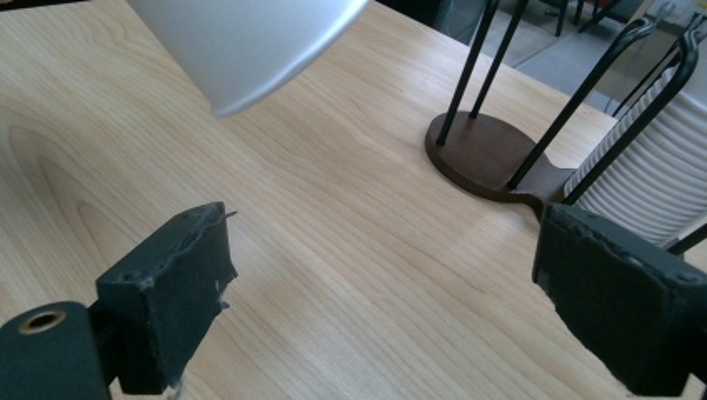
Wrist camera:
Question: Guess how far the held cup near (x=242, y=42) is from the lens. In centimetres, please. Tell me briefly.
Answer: Roughly 10.9 cm from the viewpoint.

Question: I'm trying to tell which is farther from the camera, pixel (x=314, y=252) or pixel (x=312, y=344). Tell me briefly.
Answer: Pixel (x=314, y=252), I'd say.

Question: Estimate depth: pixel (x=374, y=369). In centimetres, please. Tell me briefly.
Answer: Roughly 17.5 cm from the viewpoint.

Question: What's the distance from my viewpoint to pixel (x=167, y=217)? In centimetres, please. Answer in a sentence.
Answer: Its depth is about 21.2 cm.

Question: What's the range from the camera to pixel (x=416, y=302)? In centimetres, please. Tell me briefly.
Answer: 20.4 cm.

